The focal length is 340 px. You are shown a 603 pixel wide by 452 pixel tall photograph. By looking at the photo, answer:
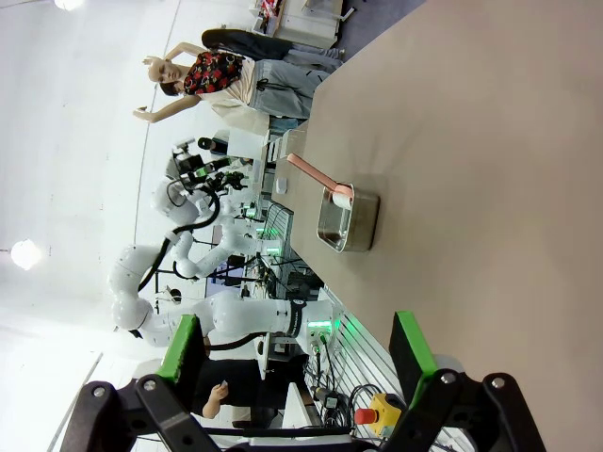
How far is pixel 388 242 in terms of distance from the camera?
552 millimetres

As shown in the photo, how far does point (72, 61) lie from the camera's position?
3.566m

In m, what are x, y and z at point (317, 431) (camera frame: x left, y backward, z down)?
(-0.038, -0.735, 0.487)

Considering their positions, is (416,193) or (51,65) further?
(51,65)

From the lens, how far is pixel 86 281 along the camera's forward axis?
415.5cm

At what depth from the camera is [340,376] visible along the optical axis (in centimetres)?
100.1

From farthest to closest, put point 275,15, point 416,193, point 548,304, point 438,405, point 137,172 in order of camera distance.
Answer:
1. point 137,172
2. point 275,15
3. point 416,193
4. point 548,304
5. point 438,405

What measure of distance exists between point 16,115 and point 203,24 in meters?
3.041

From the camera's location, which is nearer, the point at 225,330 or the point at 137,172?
the point at 225,330

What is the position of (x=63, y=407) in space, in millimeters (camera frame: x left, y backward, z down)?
(2181, -2275, 1605)

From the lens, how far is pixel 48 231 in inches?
154.12

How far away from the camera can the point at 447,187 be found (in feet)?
1.365

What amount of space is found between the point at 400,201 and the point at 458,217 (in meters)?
0.147

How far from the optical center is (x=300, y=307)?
1.097 metres

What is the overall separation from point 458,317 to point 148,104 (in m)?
4.618

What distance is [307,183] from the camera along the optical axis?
1.120m

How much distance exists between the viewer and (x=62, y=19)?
11.067 ft

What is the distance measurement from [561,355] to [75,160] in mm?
5040

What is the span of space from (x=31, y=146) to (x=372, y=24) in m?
4.681

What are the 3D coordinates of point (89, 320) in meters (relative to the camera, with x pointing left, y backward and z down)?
(3.013, -4.068, 1.258)

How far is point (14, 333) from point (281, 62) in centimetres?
472.1

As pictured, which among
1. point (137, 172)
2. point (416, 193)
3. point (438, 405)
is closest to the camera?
point (438, 405)

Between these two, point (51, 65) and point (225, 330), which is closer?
point (225, 330)
